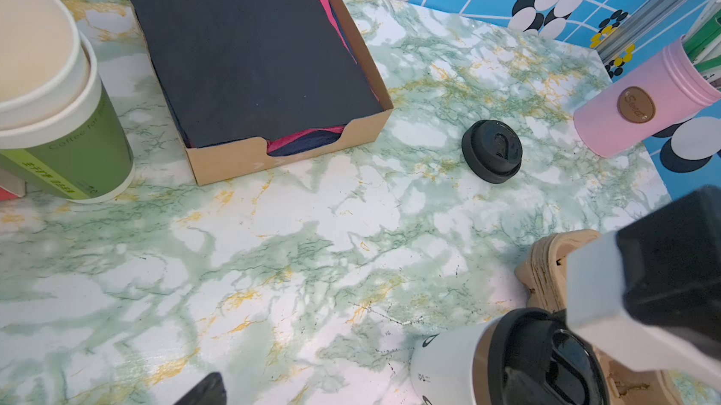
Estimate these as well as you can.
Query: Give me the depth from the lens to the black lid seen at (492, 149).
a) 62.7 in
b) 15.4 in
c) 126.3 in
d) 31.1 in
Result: b
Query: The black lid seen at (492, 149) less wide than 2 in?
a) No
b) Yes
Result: a
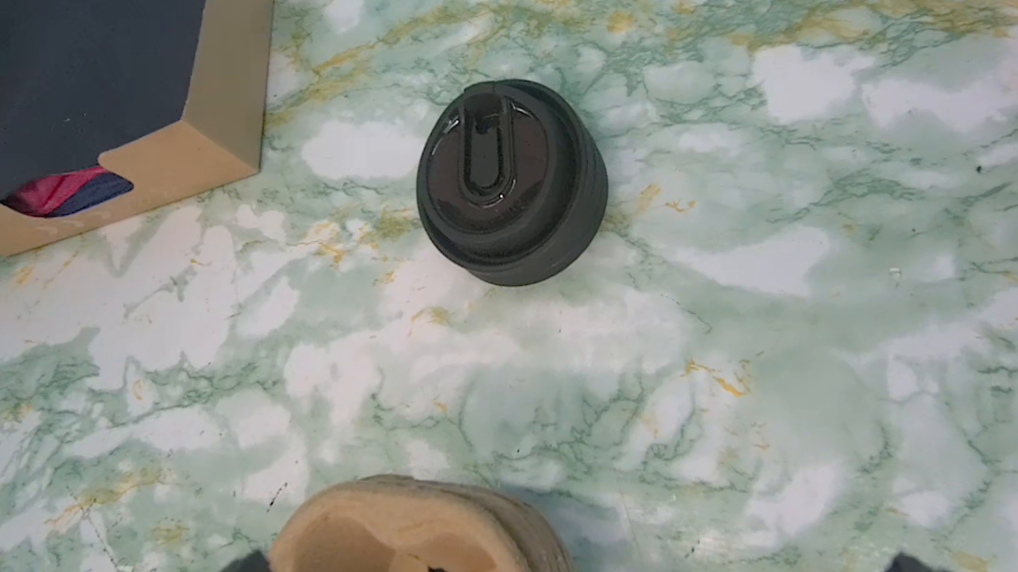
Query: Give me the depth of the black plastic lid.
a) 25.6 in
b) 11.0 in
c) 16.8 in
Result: b
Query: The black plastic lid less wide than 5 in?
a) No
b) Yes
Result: b
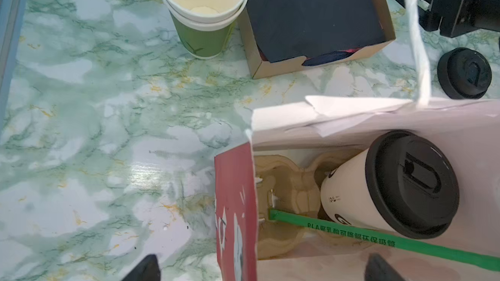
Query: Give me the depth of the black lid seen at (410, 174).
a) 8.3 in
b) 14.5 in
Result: a
